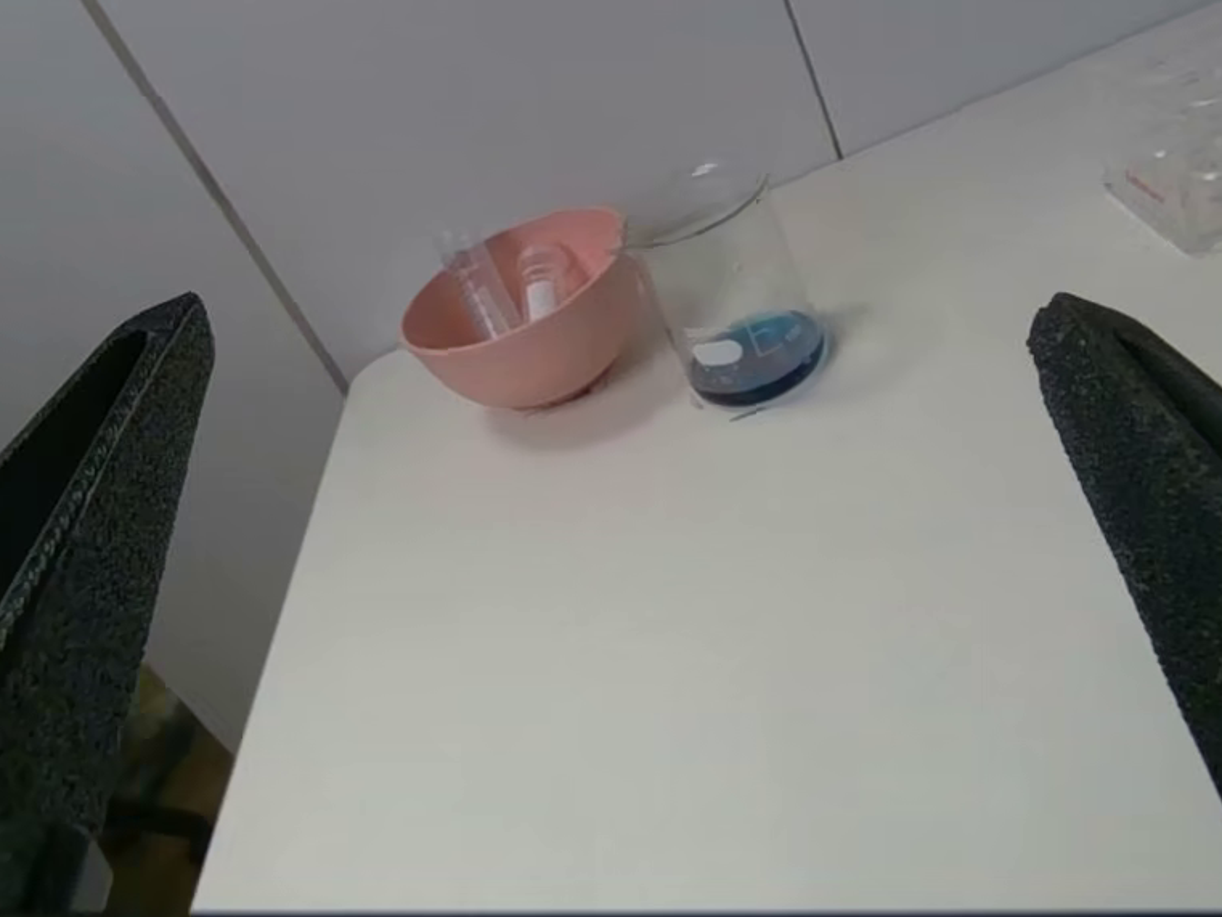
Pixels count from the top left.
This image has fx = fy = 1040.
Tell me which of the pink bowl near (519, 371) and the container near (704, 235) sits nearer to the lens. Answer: It looks like the container is nearer.
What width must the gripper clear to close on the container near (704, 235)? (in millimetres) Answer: Just about 69 millimetres.
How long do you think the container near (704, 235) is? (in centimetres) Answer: 12.7 centimetres end to end.
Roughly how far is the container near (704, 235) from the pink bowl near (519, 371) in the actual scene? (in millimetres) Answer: That's roughly 143 millimetres.
